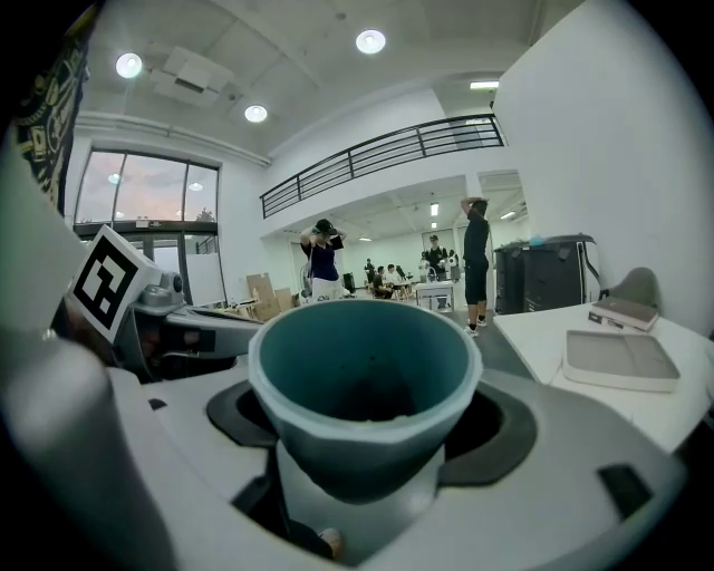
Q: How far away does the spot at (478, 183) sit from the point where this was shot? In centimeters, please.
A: About 220.3 centimeters.
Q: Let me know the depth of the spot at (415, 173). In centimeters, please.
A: About 258.7 centimeters.
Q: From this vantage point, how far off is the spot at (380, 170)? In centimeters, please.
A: About 281.3 centimeters.
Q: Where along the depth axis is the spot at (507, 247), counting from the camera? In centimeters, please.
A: About 171.5 centimeters.
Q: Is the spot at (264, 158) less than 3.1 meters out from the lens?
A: Nope.
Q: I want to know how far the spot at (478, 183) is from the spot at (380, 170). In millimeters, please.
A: About 1728 millimeters.
